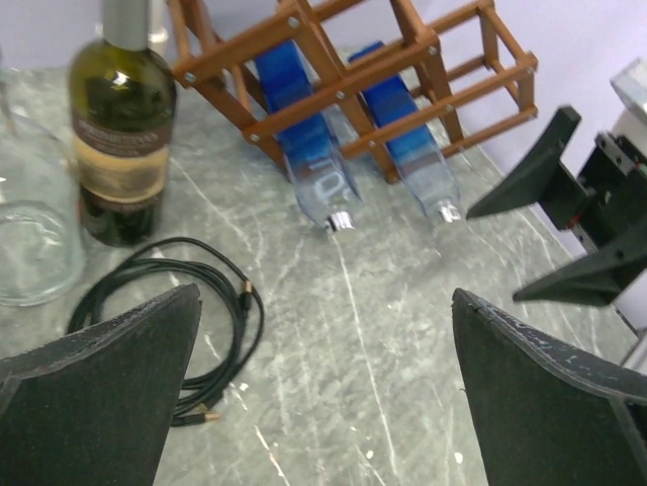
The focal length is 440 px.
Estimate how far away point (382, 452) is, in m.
0.44
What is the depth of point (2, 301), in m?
0.37
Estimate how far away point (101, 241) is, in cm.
43.2
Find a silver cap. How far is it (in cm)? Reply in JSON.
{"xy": [339, 222], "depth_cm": 46.8}
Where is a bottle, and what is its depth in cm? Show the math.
Position in the image: (121, 83)
Edges: (71, 126), (173, 118)
Size in the image = √((173 − 71)² + (126 − 118)²) = 102 px
True size ≈ 7.1 cm
Depth = focal length × true size / size in the image = 440 × 7.1 / 102 = 30.6 cm
